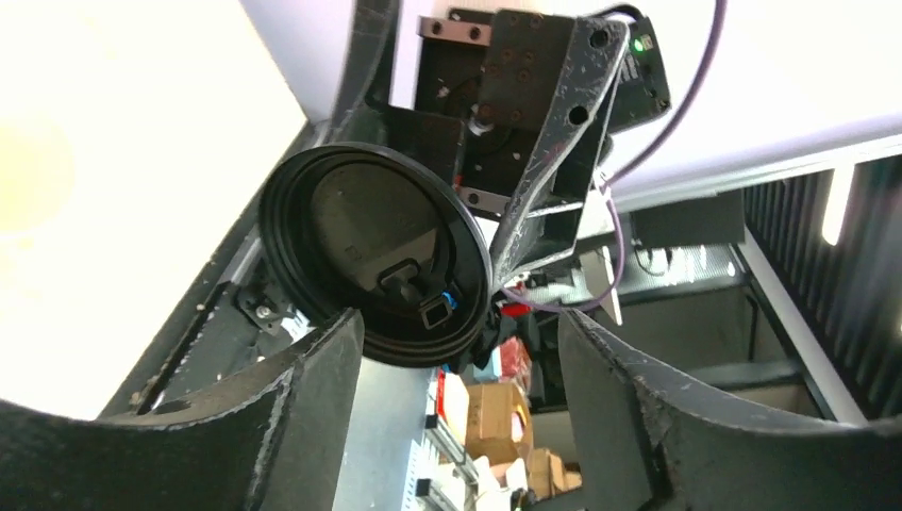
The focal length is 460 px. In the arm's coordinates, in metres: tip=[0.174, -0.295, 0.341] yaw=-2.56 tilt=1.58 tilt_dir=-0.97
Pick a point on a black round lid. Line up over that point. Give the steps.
Black round lid: pixel (373, 245)
Where the gripper would land: left of the picture
Gap right in the picture: about -0.004 m
Gap up in the picture: about 0.039 m
Picture right, in the arm's axes = (cos(yaw), sin(yaw)) = (cos(-2.56), sin(-2.56)) = (-0.836, -0.549)
Picture up, in the arm's axes = (-sin(yaw), cos(yaw)) = (0.549, -0.836)
Move = gap right * picture right + gap up * picture up = -0.004 * (-0.836, -0.549) + 0.039 * (0.549, -0.836) = (0.025, -0.030) m
Goal = tip + move = (0.174, -0.295) + (0.025, -0.030) = (0.199, -0.325) m
Distance to move = sqrt(0.025^2 + (-0.030)^2) = 0.039 m
Lined up to begin with (within 0.02 m)? 0.039 >= 0.02, so no
